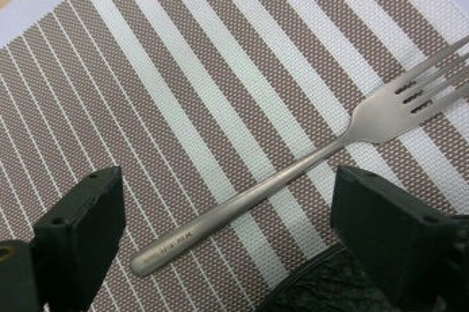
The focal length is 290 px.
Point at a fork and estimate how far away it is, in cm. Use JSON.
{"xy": [402, 104], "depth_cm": 14.2}
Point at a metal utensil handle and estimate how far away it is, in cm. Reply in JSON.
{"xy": [170, 246], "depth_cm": 15.2}
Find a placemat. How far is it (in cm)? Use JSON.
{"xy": [189, 91], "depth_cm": 16.4}
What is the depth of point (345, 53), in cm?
15.1
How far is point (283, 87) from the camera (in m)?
0.15
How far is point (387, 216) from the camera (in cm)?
7.3
